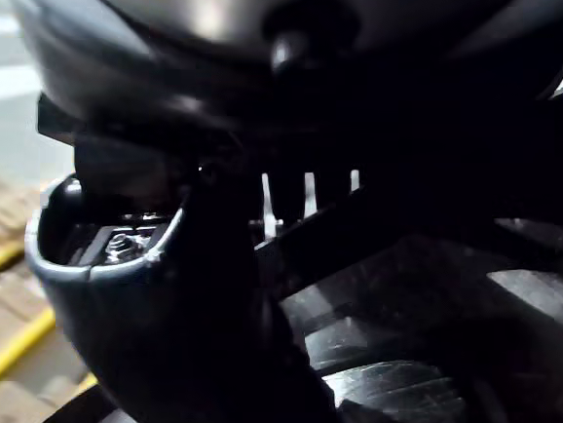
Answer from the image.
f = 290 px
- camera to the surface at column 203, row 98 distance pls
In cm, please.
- Roughly 5 centimeters.
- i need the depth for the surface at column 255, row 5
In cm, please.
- Roughly 4 centimeters from the viewpoint.
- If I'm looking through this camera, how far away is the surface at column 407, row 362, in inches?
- Close to 3 inches.
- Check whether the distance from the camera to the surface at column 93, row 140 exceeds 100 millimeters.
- No
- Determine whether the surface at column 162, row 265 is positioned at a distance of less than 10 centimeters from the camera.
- Yes
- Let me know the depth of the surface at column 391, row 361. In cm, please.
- 7 centimeters from the camera.
